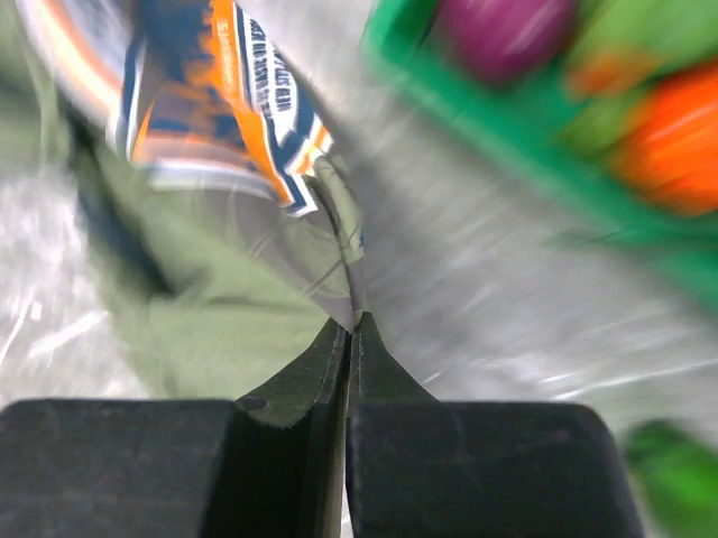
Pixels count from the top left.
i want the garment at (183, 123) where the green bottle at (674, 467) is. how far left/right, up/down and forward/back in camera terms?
30.3 cm to the right, 21.2 cm down, 0.6 cm back
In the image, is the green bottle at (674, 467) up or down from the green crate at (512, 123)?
Down
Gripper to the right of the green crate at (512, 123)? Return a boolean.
False
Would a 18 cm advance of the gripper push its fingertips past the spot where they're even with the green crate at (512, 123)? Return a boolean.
True
